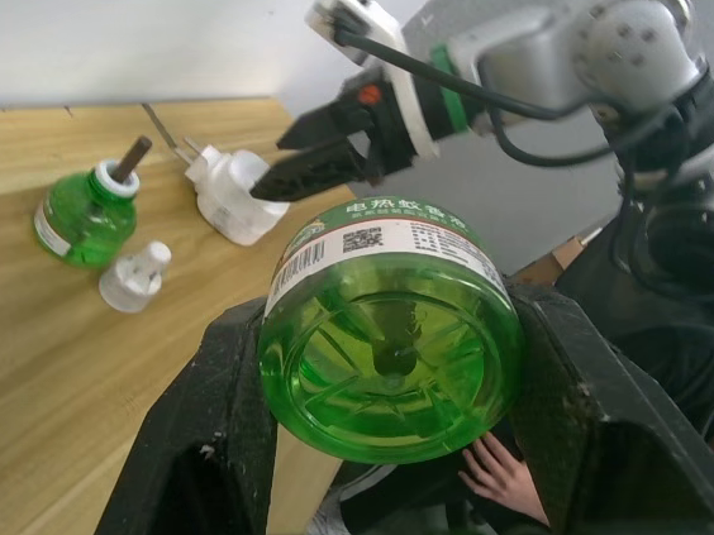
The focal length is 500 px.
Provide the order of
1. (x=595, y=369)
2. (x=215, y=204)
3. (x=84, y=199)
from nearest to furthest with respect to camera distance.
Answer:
1. (x=595, y=369)
2. (x=84, y=199)
3. (x=215, y=204)

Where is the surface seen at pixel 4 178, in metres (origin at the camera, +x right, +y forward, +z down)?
(-0.183, 0.253, -0.046)

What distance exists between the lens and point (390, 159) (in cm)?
29.6

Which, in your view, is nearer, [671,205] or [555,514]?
[555,514]

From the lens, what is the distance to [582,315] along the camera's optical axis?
0.256ft

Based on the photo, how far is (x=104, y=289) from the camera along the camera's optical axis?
0.258 metres

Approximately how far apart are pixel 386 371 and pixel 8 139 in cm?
28.1

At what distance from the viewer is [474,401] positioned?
0.084 metres

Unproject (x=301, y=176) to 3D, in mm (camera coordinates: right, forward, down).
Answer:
(-33, 297, -54)

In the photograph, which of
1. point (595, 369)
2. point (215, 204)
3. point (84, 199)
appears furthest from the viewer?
point (215, 204)

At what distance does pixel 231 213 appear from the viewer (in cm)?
33.7

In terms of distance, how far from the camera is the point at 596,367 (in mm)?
66

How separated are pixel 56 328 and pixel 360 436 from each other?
20.4 centimetres

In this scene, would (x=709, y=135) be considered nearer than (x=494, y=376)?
No

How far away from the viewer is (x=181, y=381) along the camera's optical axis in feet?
0.225

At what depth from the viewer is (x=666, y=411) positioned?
0.062 meters

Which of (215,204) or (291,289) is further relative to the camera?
(215,204)

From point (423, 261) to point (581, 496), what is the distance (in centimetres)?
3.8

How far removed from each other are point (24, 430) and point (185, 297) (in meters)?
0.118

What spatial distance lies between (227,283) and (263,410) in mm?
264

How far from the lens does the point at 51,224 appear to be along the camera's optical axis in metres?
0.240

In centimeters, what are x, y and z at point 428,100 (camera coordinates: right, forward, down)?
(3.9, 27.2, -9.0)
